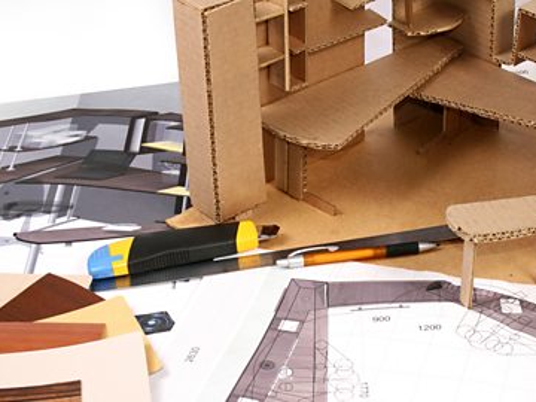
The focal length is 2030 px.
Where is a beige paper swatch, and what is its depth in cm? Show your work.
Location: (113, 323)
Edge pixels: (40, 320), (161, 362)
Apparent span = sqrt((161 - 40)^2 + (362 - 320)^2) = 128 px
True span: about 10.0 cm
Depth = focal length * true span / apparent span = 2030 * 10.0 / 128 = 158.6 cm
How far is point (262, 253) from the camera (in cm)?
168.0
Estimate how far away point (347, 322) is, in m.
1.592
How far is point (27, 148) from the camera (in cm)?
188.0
